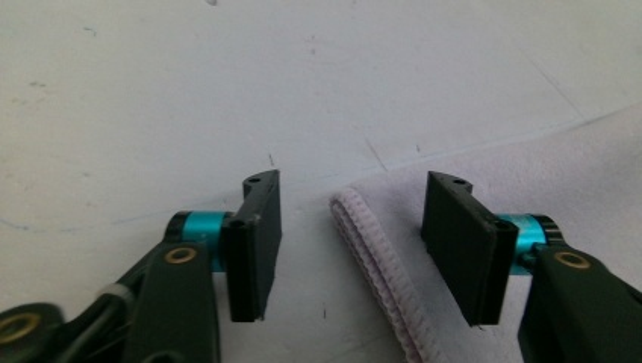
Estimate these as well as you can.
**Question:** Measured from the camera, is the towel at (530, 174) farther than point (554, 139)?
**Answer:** No.

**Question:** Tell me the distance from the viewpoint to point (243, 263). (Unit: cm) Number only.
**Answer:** 6.7

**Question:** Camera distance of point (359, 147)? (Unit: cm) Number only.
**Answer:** 13.7

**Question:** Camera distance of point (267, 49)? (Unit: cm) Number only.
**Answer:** 15.8

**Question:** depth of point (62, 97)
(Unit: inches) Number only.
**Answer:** 4.6

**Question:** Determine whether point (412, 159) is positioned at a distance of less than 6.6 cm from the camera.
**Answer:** No.

